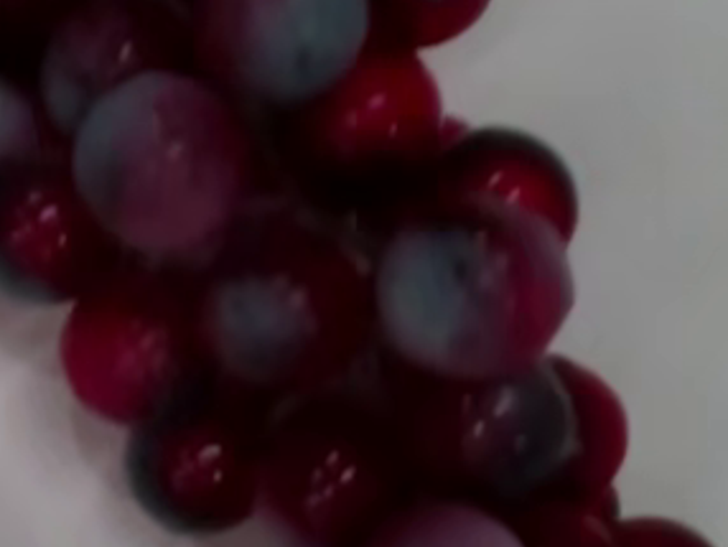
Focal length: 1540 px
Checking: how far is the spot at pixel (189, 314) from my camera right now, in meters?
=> around 0.166 m
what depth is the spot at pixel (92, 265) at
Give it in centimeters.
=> around 16.5 cm
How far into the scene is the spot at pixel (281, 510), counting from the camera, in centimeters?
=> around 16.8 cm
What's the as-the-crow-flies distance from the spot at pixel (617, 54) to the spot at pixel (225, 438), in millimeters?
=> around 85 mm
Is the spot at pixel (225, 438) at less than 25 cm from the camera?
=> yes
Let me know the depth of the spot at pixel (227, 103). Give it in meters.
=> around 0.157 m
